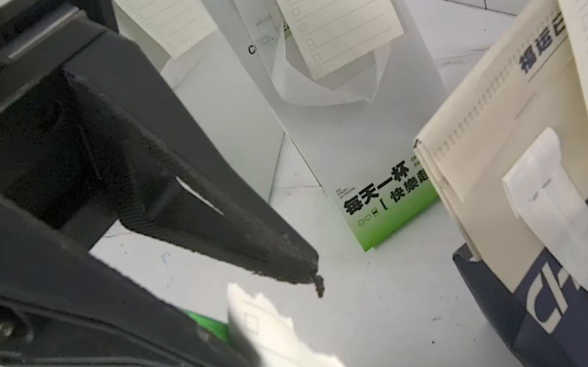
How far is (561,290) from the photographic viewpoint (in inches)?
7.82

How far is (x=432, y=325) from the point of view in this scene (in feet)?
1.213

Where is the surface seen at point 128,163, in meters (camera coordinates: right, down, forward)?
(-0.047, -0.005, 0.157)

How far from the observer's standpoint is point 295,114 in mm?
357

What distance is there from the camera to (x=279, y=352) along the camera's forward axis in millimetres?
117

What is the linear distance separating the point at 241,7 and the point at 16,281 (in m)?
0.256

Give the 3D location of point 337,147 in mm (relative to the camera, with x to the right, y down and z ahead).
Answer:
(34, -25, 372)

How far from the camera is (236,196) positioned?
14.0cm

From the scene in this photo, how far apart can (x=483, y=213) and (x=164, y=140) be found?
0.106 m

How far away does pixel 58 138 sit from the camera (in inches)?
6.02

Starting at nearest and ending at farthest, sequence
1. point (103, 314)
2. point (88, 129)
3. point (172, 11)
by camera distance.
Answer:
1. point (103, 314)
2. point (88, 129)
3. point (172, 11)

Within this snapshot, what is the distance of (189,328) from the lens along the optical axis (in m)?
0.124

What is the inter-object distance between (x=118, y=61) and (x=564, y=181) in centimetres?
15.9

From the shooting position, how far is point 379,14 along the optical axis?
1.100 feet

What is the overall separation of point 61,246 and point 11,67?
50 mm

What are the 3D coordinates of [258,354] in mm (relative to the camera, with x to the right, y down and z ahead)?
(-8, 39, 124)

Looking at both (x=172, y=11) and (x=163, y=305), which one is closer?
(x=163, y=305)

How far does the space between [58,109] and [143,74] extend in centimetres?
2.4

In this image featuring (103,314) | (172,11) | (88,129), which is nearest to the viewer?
(103,314)

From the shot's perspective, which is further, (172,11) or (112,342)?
(172,11)

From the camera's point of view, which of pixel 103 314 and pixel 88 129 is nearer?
pixel 103 314

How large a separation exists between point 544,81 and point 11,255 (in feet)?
0.496

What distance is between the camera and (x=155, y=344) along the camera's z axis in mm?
123
